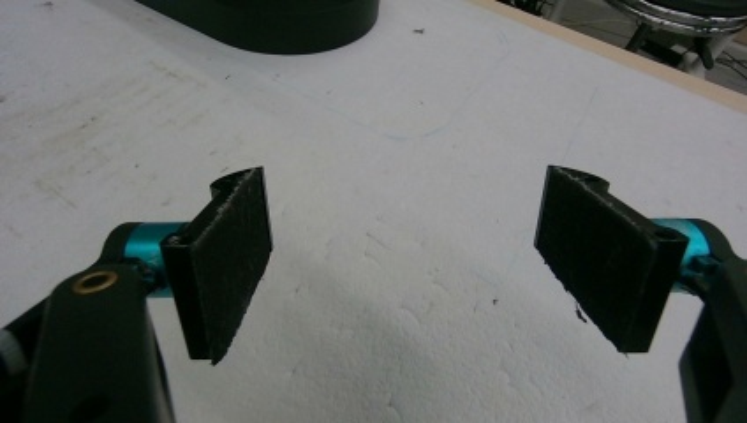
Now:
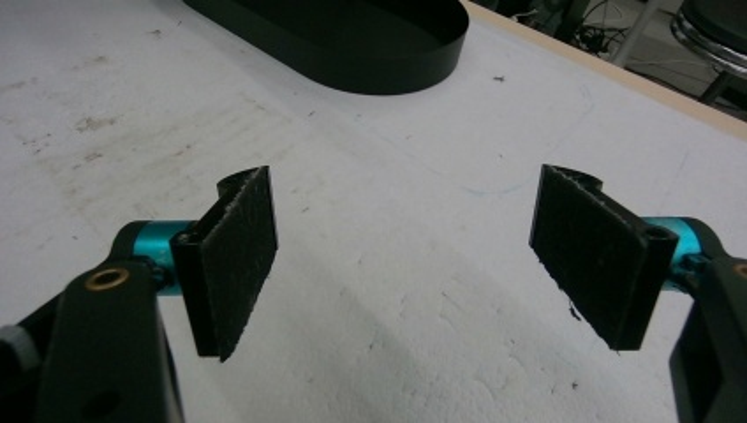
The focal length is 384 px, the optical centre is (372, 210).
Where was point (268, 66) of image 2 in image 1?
[179, 33]
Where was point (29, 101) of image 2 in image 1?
out of view
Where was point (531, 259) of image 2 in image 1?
[452, 195]
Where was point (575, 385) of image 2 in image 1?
[495, 301]
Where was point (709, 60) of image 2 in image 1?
[628, 14]
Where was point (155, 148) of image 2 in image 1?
[56, 123]
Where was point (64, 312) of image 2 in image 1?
on the gripper
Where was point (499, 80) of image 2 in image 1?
[419, 32]
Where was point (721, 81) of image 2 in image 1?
[640, 33]
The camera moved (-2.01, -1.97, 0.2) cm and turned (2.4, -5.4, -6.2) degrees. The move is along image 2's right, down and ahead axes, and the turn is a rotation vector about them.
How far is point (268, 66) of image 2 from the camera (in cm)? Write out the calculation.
Match in image 1: (179, 33)
Lens distortion: small
Without the rotation = (179, 33) rotated by (-2.4, 5.4, 6.2) degrees = (243, 42)
Parallax in x = 243 - 268 = -25 px
Pixels from centre = 243 - 372 = -129 px
Depth = (focal length * move right - pixels from centre * move ahead) / parallax = (384 * (-2.01) - (-129) * 0.2) / (-25) = (-771.84 - (-25.8)) / (-25) = -746.04 / (-25) = 29.8 cm
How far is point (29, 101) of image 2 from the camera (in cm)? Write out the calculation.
Match in image 1: out of view, so can't triangulate
Estimated depth ≈ 24.2 cm
